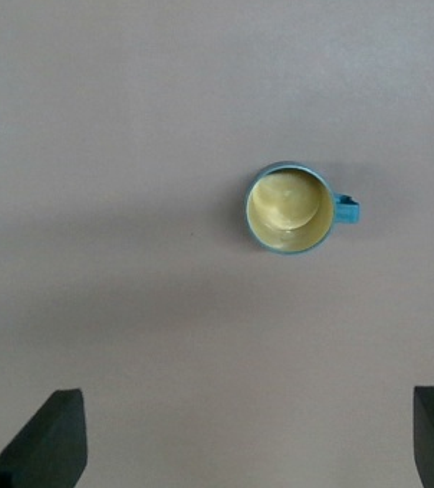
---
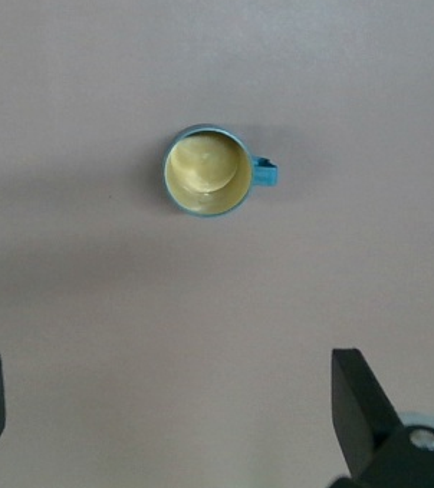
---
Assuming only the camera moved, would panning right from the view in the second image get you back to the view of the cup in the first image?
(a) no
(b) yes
(a) no
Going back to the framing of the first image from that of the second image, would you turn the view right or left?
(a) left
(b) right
(a) left
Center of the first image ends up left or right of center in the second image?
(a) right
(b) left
(b) left
